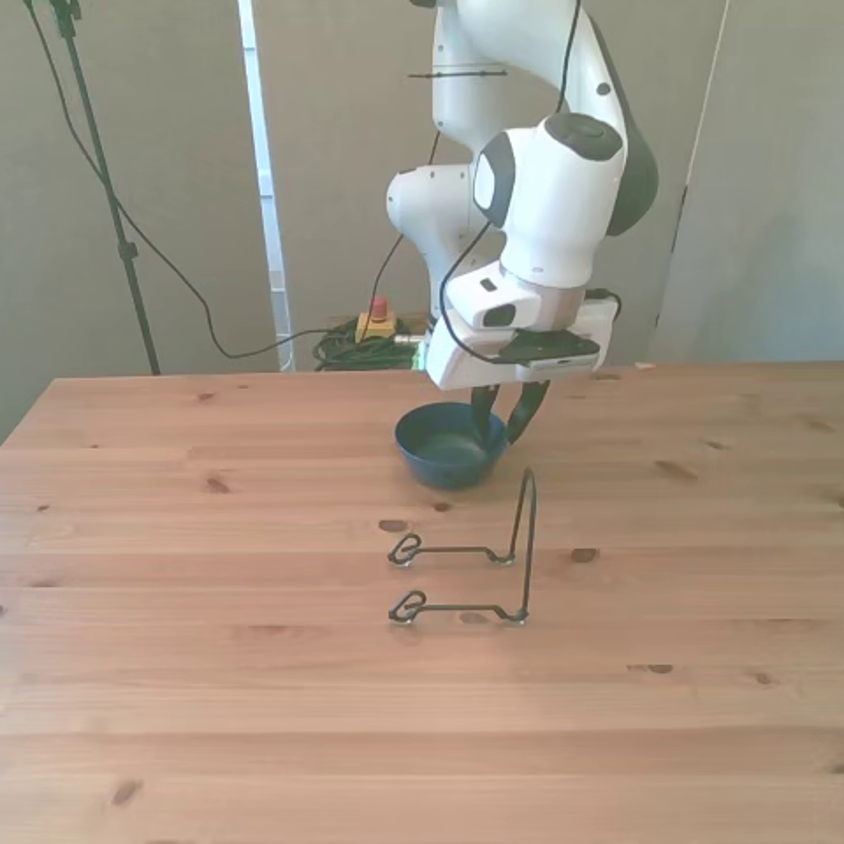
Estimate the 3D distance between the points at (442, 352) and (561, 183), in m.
0.185
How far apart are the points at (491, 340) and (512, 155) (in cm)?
16.9
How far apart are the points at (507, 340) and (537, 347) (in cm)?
3.9
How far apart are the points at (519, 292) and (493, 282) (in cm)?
3.2
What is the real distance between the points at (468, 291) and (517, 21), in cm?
30.3
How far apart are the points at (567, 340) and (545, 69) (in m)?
0.304
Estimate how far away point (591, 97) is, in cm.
70.7
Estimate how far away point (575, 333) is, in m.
0.700
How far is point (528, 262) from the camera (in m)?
0.619
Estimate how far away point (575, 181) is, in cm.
56.4
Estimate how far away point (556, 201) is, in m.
0.576
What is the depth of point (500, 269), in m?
0.651
